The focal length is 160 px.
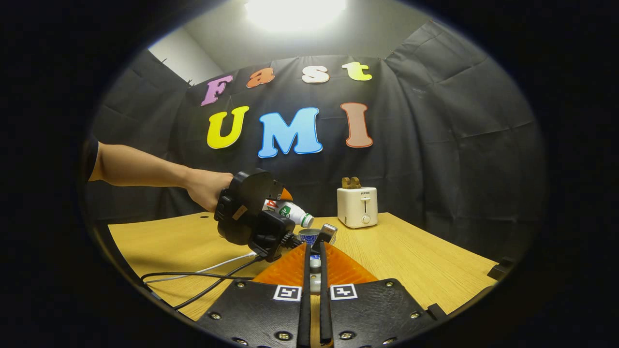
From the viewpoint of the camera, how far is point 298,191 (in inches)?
31.03

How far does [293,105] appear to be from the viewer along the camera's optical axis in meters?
0.834

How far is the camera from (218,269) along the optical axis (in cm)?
21.9

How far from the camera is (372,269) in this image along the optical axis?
221mm

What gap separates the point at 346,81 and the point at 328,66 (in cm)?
25.3

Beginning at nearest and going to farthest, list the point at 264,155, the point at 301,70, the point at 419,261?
the point at 419,261 → the point at 264,155 → the point at 301,70

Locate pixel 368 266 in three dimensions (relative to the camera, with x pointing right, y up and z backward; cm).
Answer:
(11.2, -19.5, -23.6)

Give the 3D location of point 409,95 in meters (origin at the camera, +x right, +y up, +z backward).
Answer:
(0.578, 0.544, -0.626)

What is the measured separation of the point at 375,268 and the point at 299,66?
1.380 m

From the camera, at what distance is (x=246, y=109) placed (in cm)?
84.1

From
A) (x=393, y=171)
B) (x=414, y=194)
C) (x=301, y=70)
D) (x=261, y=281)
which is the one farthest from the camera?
(x=301, y=70)

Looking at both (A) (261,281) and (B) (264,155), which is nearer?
(A) (261,281)

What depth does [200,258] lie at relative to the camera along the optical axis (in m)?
0.246

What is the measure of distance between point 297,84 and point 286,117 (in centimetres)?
32.5

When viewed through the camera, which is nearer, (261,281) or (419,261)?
(261,281)

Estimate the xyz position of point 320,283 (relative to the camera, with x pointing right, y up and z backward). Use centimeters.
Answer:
(0.6, -6.8, -6.8)

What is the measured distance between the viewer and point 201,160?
799 millimetres

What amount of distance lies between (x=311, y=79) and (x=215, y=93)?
78.2cm

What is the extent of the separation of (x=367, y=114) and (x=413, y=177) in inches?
18.56

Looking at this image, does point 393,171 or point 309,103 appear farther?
point 309,103

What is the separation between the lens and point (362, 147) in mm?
766

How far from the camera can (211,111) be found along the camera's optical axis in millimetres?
844

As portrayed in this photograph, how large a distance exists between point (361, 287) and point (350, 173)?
0.743 m
